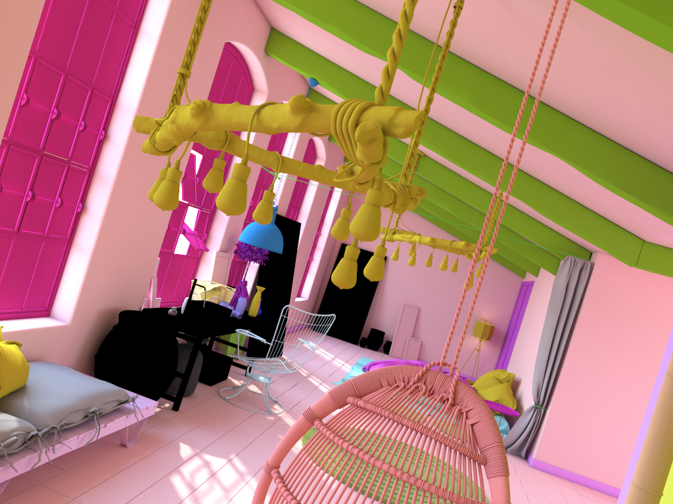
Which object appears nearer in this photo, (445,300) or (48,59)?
(48,59)

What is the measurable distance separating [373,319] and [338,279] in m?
11.8

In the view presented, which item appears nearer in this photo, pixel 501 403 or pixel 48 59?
pixel 48 59

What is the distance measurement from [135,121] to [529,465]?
6719 millimetres

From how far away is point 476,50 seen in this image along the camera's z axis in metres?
3.97

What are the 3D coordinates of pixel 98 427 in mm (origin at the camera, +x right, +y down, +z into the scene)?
(-1578, 1123, 3871)

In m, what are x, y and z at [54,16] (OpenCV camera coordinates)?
(-1.83, -1.58, 3.79)

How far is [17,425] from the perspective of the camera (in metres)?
3.15

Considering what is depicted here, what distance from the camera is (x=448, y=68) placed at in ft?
14.0

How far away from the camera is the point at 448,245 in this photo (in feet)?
23.9

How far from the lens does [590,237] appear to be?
5.96 meters

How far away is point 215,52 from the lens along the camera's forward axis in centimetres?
555

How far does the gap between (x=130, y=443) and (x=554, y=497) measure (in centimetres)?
469

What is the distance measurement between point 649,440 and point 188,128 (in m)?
2.34

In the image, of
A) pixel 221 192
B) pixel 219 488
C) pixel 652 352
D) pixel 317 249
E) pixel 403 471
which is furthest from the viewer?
pixel 317 249

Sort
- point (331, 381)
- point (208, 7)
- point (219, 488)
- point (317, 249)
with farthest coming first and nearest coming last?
1. point (317, 249)
2. point (331, 381)
3. point (219, 488)
4. point (208, 7)

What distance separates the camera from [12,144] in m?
3.76

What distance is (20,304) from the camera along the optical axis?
431cm

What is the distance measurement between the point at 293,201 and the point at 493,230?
11.7ft

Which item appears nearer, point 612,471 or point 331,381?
point 612,471

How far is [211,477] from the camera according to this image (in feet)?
14.3

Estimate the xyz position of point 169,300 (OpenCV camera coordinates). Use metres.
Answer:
(-1.93, 0.49, 6.75)

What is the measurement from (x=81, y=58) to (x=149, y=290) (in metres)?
2.62
